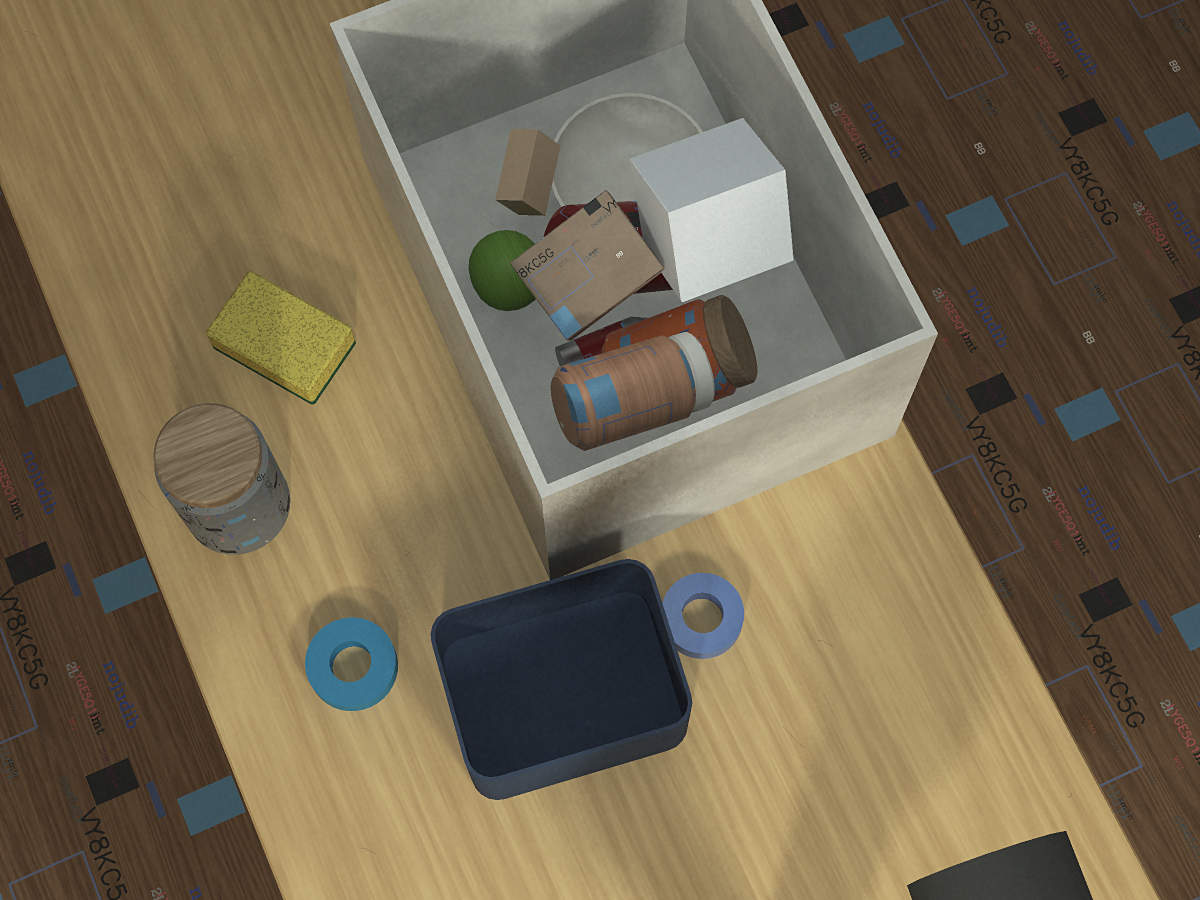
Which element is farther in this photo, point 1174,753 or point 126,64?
point 1174,753

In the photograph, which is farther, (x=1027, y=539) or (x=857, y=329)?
(x=1027, y=539)

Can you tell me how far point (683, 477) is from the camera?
4.708ft

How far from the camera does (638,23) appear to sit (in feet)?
5.348

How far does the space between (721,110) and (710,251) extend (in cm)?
29.3

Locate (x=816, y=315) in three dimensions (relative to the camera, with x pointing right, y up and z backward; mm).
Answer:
(177, 110, -1613)

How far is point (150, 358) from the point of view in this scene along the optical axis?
160.6cm

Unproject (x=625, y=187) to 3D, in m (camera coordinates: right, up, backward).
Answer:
(0.021, 0.219, -1.646)

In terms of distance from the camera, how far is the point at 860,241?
143.5 centimetres

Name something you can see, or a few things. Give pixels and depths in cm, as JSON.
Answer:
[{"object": "sponge", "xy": [281, 337], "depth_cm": 157.6}, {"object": "jar", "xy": [221, 478], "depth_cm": 143.3}]

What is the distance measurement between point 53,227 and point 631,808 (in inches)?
26.75

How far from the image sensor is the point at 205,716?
2458 mm

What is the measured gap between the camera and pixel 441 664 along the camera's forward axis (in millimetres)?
1435

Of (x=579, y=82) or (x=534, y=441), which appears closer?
(x=534, y=441)

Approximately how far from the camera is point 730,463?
57.23 inches

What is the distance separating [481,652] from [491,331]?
10.52 inches

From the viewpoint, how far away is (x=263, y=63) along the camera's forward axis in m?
1.692

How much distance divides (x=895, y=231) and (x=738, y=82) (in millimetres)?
1124
